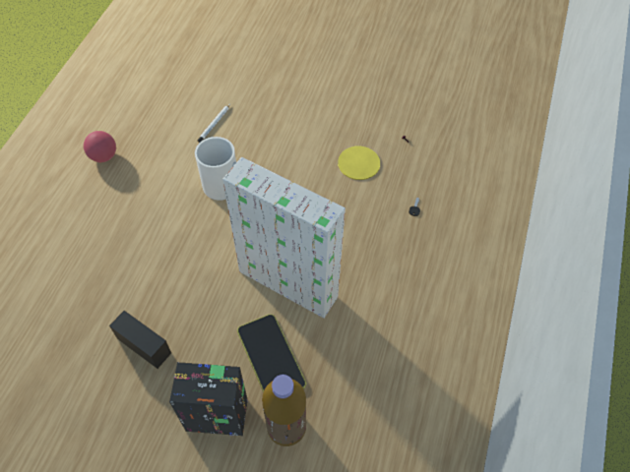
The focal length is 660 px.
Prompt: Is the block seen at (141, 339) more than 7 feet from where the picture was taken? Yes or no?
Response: no

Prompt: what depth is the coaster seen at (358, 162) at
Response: The depth is 4.6 feet.

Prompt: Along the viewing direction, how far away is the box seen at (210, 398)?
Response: The depth is 3.2 feet.

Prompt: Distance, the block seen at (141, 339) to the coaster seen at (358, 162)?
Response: About 1.9 feet.

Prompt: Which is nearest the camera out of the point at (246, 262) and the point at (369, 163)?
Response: I'd say the point at (246, 262).

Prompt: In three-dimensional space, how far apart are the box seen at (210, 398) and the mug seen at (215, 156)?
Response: Just about 1.8 feet.

